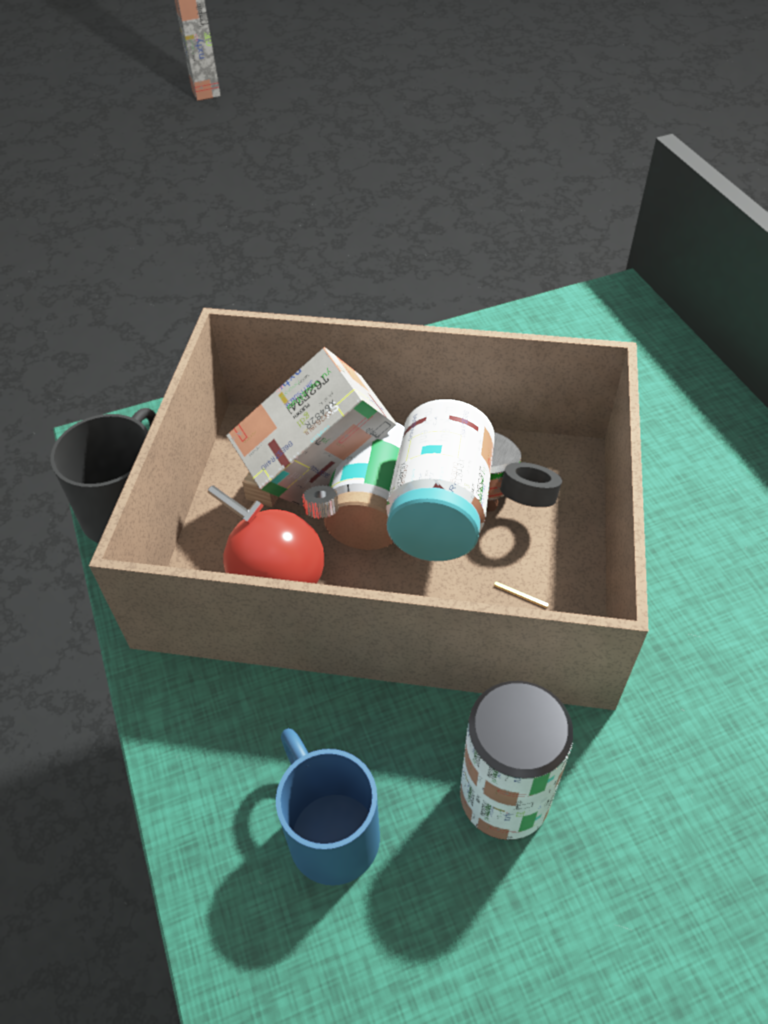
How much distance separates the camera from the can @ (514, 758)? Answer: about 21.0 in
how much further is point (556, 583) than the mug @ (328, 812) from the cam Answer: about 4.8 in
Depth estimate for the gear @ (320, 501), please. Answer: about 28.1 in
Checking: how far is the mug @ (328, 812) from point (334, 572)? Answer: about 8.4 in
